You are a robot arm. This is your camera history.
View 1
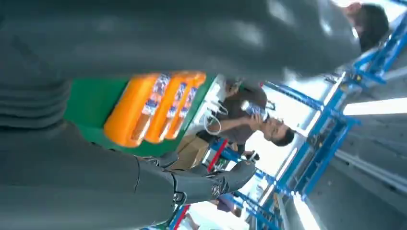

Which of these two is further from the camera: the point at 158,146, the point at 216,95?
The farther one is the point at 216,95.
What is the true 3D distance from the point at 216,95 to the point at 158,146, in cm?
It comes to 45.8 cm.
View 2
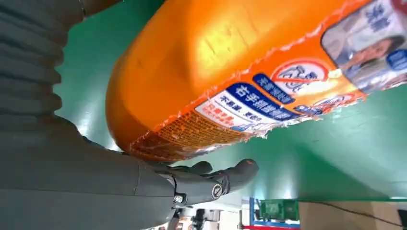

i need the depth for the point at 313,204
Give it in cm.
Looks like 64.2 cm.
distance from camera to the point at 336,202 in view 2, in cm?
The point at 336,202 in view 2 sits about 60.1 cm away.
